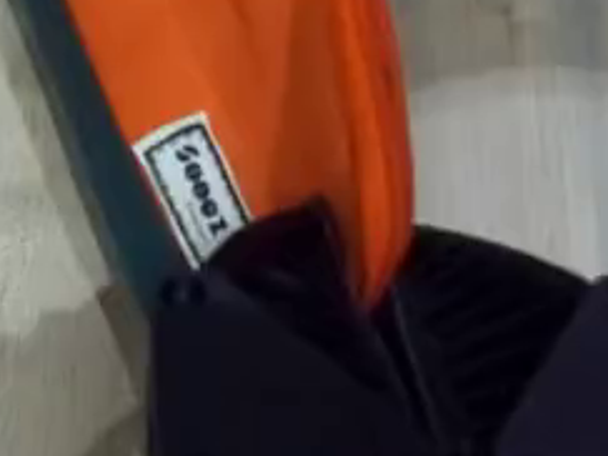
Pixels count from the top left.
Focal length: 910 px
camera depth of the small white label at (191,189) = 0.21 m
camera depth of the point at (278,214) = 0.18 m
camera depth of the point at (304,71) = 0.19 m
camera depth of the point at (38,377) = 0.24 m
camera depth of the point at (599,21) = 0.35 m
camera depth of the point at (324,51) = 0.19 m
